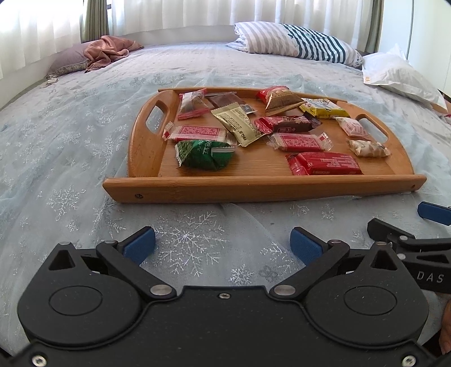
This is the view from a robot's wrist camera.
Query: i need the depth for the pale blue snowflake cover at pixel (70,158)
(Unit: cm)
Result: 21.4 centimetres.
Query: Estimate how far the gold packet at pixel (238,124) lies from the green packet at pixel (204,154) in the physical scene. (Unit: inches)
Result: 3.1 inches.
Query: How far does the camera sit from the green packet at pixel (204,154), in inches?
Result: 7.5 inches.
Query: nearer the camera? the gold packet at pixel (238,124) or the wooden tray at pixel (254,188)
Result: The wooden tray.
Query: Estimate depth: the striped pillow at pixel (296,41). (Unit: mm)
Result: 1012 millimetres.
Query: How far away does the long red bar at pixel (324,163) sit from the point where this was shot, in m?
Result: 0.196 metres.
